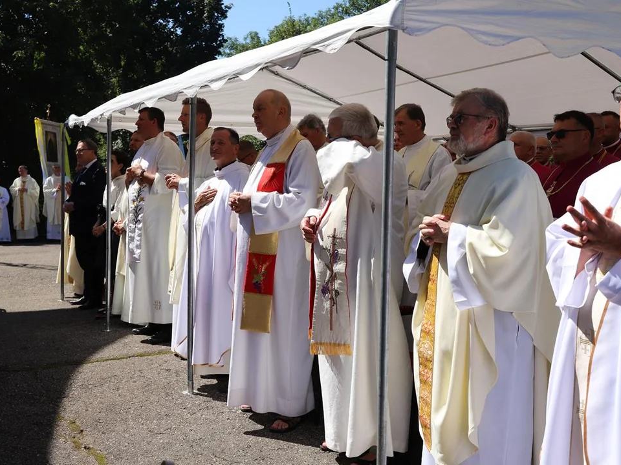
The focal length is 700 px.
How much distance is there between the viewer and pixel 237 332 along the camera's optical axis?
4958 millimetres

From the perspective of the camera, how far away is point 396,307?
3.96 m

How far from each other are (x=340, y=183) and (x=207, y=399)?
2328 mm

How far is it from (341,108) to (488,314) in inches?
62.5

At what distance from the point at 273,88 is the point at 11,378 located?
3535 millimetres

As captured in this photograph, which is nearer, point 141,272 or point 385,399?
point 385,399

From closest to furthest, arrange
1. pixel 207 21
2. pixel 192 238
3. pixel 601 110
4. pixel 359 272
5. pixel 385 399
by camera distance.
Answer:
pixel 385 399
pixel 359 272
pixel 192 238
pixel 601 110
pixel 207 21

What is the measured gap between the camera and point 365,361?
13.1 feet

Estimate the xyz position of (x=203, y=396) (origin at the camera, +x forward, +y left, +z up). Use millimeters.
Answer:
(5542, 848, -1298)

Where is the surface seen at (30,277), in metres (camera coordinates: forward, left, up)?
(12.35, 4.95, -0.79)

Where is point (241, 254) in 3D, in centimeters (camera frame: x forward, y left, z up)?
(504, 50, -16)

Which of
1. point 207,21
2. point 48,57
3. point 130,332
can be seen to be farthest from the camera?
point 207,21

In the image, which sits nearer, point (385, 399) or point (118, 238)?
point (385, 399)

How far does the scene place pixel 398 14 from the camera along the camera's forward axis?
2.98 metres

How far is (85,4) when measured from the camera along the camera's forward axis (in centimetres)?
2741

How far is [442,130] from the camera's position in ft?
26.9

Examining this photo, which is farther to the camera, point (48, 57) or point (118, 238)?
point (48, 57)

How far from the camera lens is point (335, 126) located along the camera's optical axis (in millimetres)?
4149

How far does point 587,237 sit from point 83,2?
28.3 meters

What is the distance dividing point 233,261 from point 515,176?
2.93 metres

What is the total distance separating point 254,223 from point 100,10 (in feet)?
87.2

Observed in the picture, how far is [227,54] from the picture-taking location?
56.7m

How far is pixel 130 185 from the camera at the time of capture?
7870 mm
